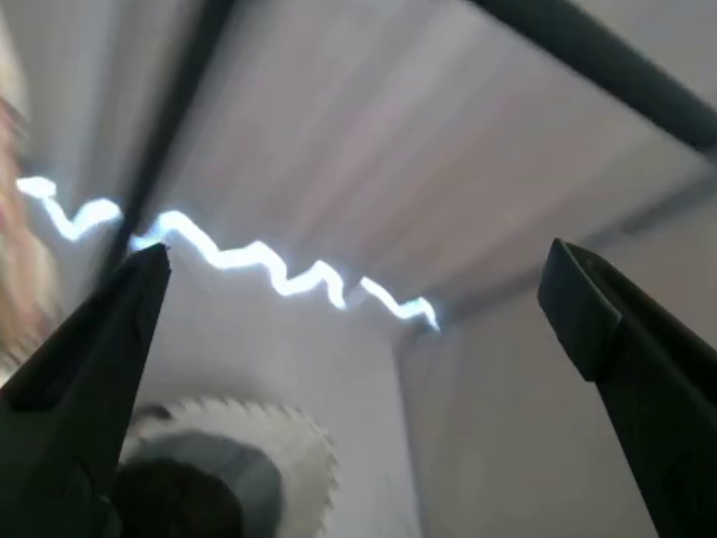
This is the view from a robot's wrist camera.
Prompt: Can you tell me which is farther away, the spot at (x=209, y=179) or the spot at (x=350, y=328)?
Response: the spot at (x=350, y=328)

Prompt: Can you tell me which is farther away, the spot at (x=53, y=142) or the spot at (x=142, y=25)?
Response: the spot at (x=53, y=142)

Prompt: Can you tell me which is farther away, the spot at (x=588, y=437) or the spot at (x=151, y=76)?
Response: the spot at (x=588, y=437)

